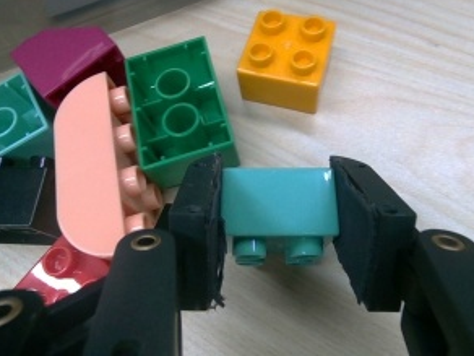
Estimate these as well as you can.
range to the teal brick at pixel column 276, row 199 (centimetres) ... 8.9
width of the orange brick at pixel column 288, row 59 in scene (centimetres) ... 3.1
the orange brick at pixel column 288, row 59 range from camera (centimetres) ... 13.1
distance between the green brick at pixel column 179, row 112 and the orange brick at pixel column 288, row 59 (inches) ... 1.9
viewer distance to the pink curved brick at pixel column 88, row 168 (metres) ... 0.107
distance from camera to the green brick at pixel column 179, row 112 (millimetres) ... 108
